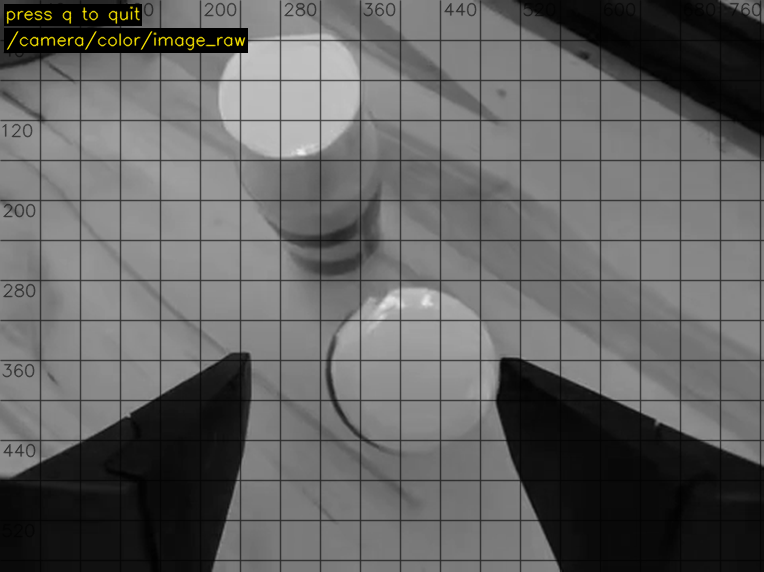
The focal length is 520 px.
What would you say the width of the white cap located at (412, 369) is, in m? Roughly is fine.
Around 0.03 meters.
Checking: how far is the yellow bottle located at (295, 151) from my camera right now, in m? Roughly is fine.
Around 0.09 meters.
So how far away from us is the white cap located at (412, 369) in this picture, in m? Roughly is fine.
Around 0.08 meters.
